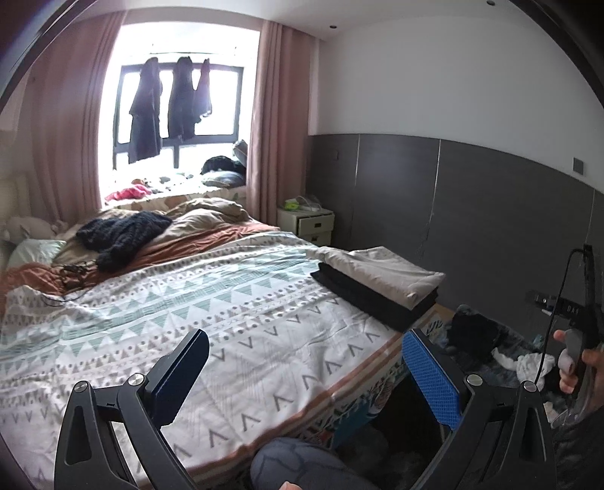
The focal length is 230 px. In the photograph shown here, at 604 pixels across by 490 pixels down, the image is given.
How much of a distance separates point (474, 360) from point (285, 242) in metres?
1.252

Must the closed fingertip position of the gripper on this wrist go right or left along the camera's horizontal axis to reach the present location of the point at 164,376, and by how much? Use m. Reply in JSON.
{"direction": "left", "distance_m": 0.056}

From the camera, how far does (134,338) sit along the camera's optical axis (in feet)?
1.671

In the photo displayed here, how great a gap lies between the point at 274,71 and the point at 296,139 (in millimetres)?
702

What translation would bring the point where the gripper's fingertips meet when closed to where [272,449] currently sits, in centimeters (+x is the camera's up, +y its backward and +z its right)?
(-27.8, -16.2, -5.2)

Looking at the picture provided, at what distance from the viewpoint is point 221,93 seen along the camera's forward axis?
2.116 metres

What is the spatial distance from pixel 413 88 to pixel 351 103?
605mm

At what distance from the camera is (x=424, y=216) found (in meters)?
1.444

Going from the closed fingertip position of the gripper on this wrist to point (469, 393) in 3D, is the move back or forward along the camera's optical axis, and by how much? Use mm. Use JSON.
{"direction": "back", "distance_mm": 71}

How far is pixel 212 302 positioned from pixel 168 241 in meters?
0.574

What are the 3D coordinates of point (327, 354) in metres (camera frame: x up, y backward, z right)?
(-0.226, -0.541, 0.058)

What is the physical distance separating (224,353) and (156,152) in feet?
6.509

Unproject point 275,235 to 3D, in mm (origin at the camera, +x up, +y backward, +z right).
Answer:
(146, -1229, -150)

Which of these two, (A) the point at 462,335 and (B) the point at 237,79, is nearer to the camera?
(A) the point at 462,335

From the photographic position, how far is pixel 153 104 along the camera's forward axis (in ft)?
4.514

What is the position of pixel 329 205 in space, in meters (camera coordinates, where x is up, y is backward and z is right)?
(0.527, -2.119, 0.244)

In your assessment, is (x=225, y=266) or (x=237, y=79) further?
(x=237, y=79)

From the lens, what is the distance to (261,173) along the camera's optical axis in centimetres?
181.5

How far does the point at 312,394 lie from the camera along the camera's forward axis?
0.425m

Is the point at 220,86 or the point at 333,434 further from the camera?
the point at 220,86

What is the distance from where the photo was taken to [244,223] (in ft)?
4.757

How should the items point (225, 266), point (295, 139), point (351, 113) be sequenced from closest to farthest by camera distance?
point (225, 266), point (351, 113), point (295, 139)

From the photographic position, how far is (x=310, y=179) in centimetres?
223.5

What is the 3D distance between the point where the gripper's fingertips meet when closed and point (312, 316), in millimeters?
559

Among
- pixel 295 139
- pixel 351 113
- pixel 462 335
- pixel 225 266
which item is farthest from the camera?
pixel 295 139

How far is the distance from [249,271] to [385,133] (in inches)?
57.02

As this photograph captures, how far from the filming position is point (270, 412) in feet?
1.257
